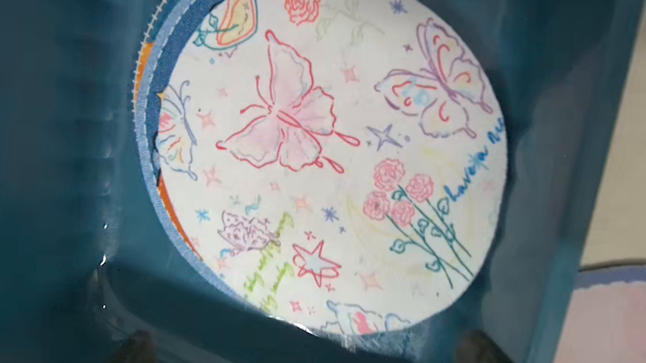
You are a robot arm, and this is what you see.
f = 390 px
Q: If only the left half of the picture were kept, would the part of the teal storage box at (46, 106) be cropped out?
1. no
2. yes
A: 1
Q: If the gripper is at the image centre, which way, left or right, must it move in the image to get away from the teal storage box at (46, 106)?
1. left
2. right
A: 2
